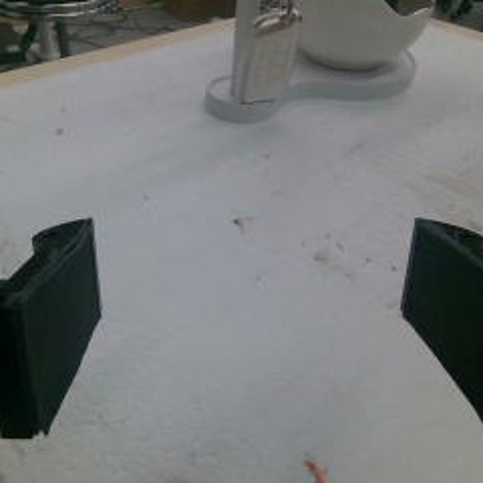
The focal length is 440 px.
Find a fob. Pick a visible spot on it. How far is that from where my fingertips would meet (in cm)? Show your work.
Where the fingertips would meet: at (250, 270), depth ≈ 11.4 cm
Fob: at (268, 55), depth ≈ 32.3 cm
Forward = object depth - fingertip depth = 32.3 - 11.4 = 20.9 cm
Right of the fingertips ≈ 3.1 cm
Down from the fingertips ≈ -14.5 cm
Total distance = √(forward² + right² + down²) = √(20.9² + 3.1² + (-14.5)²) = 25.6 cm
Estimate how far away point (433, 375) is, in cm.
18.9
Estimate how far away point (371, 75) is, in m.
0.40
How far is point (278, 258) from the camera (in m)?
0.24
